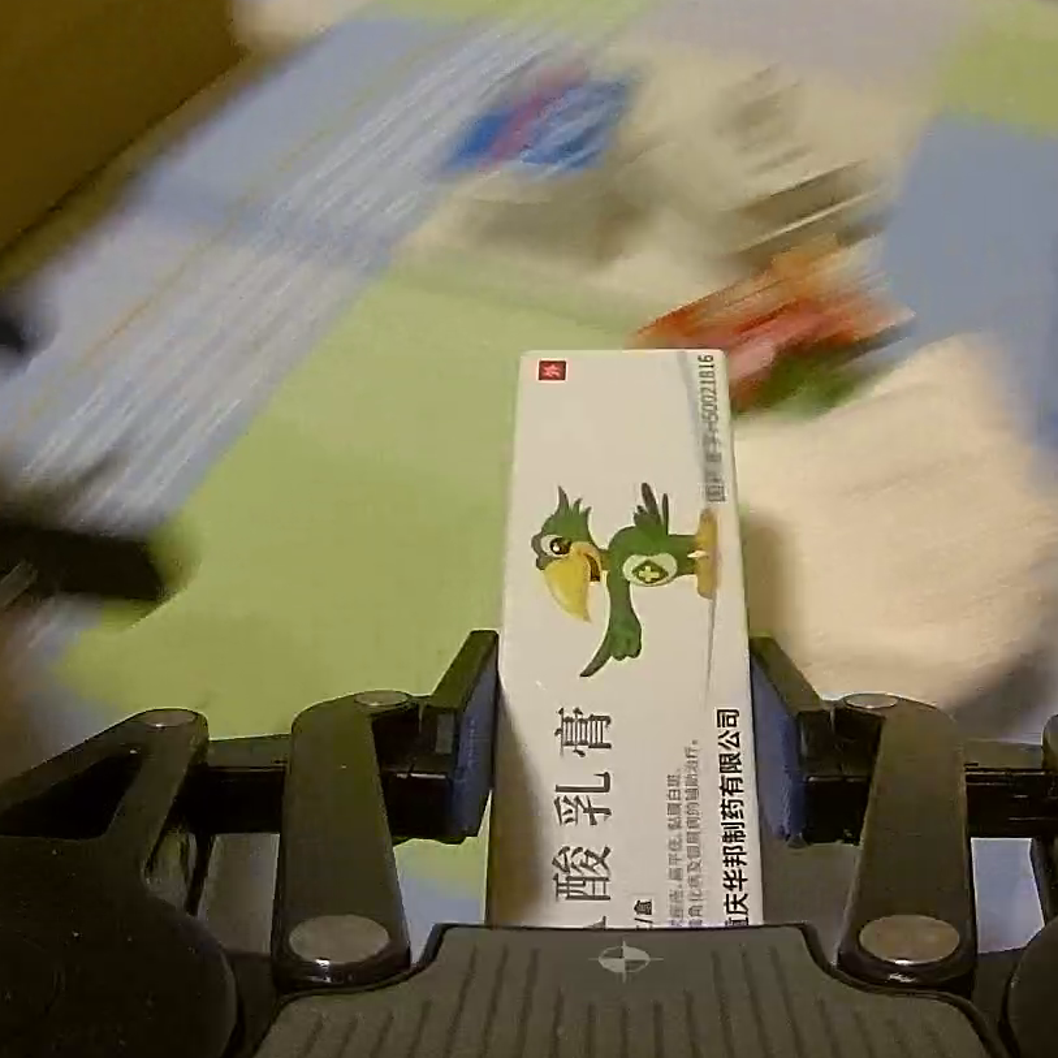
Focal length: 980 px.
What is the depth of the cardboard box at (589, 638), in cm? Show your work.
Real size ≈ 3.4 cm
Edge pixels: (501, 638), (746, 638)
Size in pixels = 746 - 501 = 245 px
Depth = focal length × real size / size in pixels = 980 × 3.4 / 245 = 13.6 cm
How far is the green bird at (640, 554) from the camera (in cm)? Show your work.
Real size ≈ 2.6 cm
Edge pixels: (550, 592), (714, 525)
Size in pixels = √((714 - 550)² + (592 - 525)²) = 177 px
Depth = focal length × real size / size in pixels = 980 × 2.6 / 177 = 14.4 cm
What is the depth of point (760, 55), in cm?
42.0
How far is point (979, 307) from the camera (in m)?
0.30
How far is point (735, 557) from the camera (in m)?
0.14
